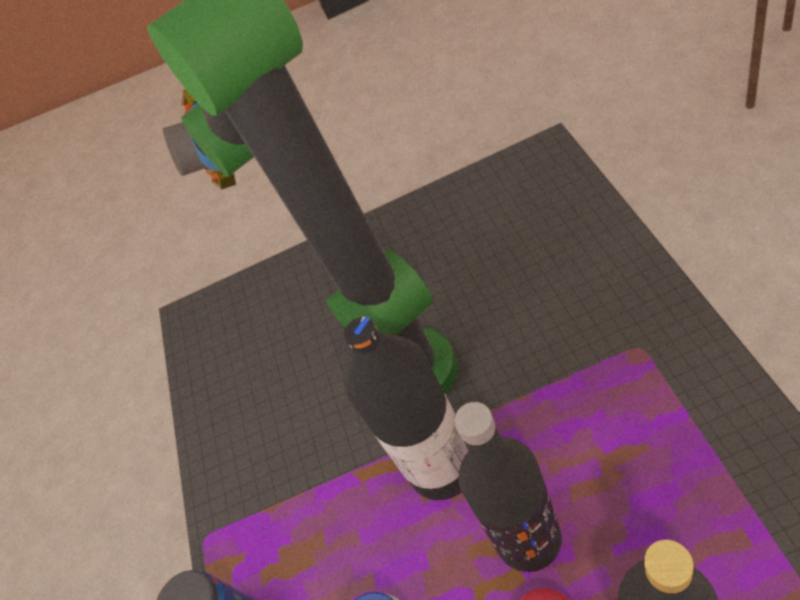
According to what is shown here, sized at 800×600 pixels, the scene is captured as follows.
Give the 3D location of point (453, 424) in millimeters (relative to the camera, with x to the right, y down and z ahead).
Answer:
(58, 136, 782)

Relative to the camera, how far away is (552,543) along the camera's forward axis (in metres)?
0.76

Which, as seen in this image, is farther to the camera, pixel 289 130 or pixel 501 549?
pixel 501 549

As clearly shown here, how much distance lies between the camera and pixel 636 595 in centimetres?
54.2

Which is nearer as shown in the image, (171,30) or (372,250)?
(171,30)

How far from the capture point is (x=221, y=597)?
29.42 inches

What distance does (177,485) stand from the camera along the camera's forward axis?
2007 millimetres

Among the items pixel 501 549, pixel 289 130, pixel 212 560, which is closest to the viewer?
pixel 289 130

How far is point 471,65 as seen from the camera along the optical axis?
2728 mm

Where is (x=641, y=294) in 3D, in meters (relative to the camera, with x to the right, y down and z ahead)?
(0.321, -0.007, 0.952)

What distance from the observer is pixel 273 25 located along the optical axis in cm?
57.1

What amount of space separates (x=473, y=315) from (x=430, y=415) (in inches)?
12.30

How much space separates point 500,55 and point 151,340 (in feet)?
5.37

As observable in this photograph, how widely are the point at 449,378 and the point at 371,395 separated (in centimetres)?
27.3

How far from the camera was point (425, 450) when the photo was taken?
757mm

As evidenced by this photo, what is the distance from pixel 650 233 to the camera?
1.00m

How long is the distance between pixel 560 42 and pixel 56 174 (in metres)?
2.18

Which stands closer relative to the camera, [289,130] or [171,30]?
[171,30]

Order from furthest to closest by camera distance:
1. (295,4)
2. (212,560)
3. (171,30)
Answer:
(295,4) → (212,560) → (171,30)

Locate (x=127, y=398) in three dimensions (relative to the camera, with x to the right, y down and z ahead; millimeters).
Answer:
(-855, 309, 2249)

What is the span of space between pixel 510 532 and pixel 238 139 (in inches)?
19.91

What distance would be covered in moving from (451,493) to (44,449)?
5.956 ft

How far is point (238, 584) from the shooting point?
876 millimetres
